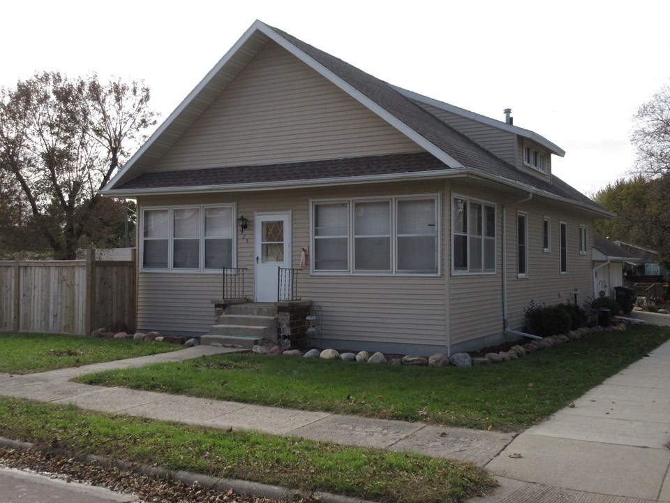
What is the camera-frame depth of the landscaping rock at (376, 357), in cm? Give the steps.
Edge pixels: (367, 360), (386, 361)
Physical size parallel to the image plane ≈ 35.9 cm
Size in the image = √((386 − 367)² + (361 − 360)²) = 19 px
Focal length ≈ 670 px
Distance = focal length × physical size ÷ size in the image = 670 × 35.9 ÷ 19 = 1265.9 cm
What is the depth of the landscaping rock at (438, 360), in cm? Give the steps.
Edge pixels: (428, 360), (449, 360)
Physical size parallel to the image plane ≈ 37.5 cm
Size in the image = 449 − 428 = 21 px
Distance = focal length × physical size ÷ size in the image = 670 × 37.5 ÷ 21 = 1196.4 cm
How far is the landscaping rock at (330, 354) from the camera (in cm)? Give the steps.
Edge pixels: (319, 354), (339, 354)
Physical size parallel to the image plane ≈ 37.9 cm
Size in the image = 339 − 319 = 20 px
Distance = focal length × physical size ÷ size in the image = 670 × 37.9 ÷ 20 = 1269.7 cm
